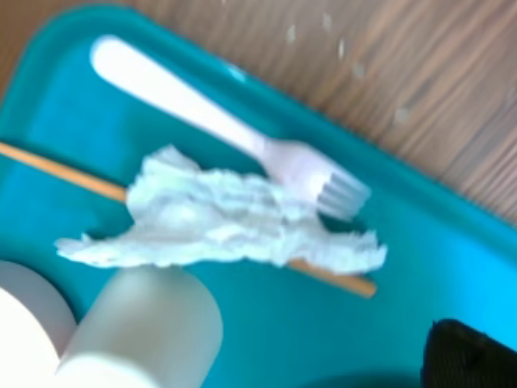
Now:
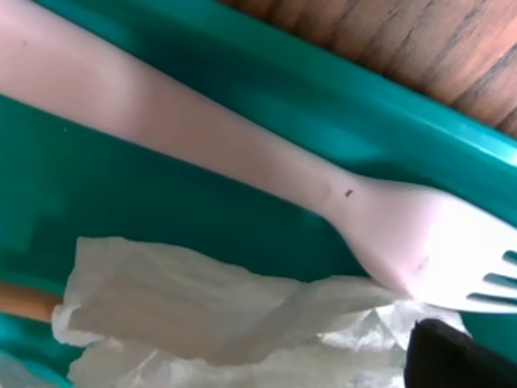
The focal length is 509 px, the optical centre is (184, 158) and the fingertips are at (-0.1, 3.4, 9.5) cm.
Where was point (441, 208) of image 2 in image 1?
[304, 151]
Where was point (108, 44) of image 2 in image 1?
[172, 74]
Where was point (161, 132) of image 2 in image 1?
[189, 112]
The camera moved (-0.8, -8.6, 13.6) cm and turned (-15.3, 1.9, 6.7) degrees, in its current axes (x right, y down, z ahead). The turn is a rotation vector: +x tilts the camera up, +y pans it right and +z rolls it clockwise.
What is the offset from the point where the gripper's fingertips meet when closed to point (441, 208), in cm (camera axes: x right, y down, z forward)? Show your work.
In image 1: (304, 151)
Lens distortion: small
Without the rotation = (304, 151) rotated by (15.3, -1.9, -6.7) degrees = (281, -2)
Parallax in y = -2 - 208 = -210 px
Pixels from centre = -2 - 158 = -160 px
Depth = (focal length * move down - pixels from centre * move ahead) / parallax = (509 * (-8.6) - (-160) * 13.6) / (-210) = (-4377.4 - (-2176)) / (-210) = -2201.4 / (-210) = 10.5 cm
Right of the camera = (x - centre x) * depth / focal length = (441 - 184) * 10.5 / 509 = 5.3 cm
Down from the camera = (y - centre y) * depth / focal length = (208 - 158) * 10.5 / 509 = 1.0 cm
From the fingertips = (right, down, depth) - fingertips = (5.3, 1.0, 10.5) - (-0.1, 3.4, 9.5) = (5.4, -2.4, 1.0) cm
Between the fingers? no
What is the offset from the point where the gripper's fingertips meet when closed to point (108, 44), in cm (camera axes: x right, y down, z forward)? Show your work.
In image 1: (172, 74)
Lens distortion: small
Without the rotation = (172, 74) rotated by (15.3, -1.9, -6.7) degrees = (134, -72)
Parallax in y = -72 - 44 = -116 px
Pixels from centre = -72 - 158 = -230 px
Depth = (focal length * move down - pixels from centre * move ahead) / parallax = (509 * (-8.6) - (-230) * 13.6) / (-116) = (-4377.4 - (-3128)) / (-116) = -1249.4 / (-116) = 10.8 cm
Right of the camera = (x - centre x) * depth / focal length = (108 - 184) * 10.8 / 509 = -1.6 cm
Down from the camera = (y - centre y) * depth / focal length = (44 - 158) * 10.8 / 509 = -2.4 cm
From the fingertips = (right, down, depth) - fingertips = (-1.6, -2.4, 10.8) - (-0.1, 3.4, 9.5) = (-1.5, -5.8, 1.3) cm
Between the fingers? no
